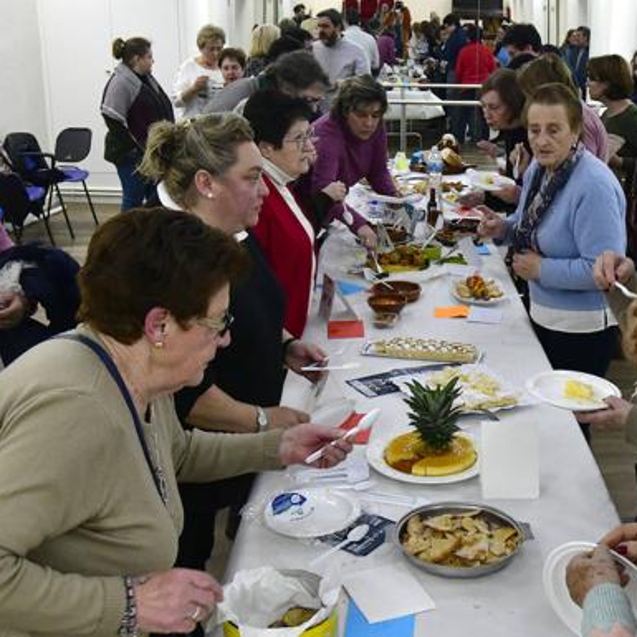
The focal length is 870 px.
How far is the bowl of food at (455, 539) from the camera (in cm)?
161.8
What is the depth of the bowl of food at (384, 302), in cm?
295.1
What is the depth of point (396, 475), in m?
1.88
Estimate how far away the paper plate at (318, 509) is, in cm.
173.2
